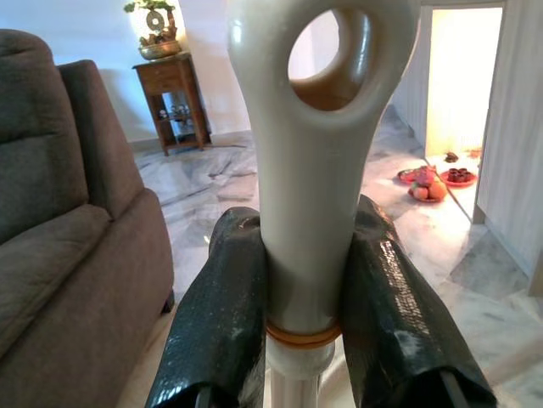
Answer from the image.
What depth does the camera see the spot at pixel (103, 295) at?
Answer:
Roughly 81.7 cm from the viewpoint.
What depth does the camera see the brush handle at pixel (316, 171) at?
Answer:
Roughly 6.3 cm from the viewpoint.
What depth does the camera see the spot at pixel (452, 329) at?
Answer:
Roughly 6.8 cm from the viewpoint.
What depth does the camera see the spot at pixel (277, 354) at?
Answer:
Roughly 9.2 cm from the viewpoint.
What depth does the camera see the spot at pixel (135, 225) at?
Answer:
Roughly 95.5 cm from the viewpoint.
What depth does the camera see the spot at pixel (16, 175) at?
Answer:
Roughly 79.9 cm from the viewpoint.
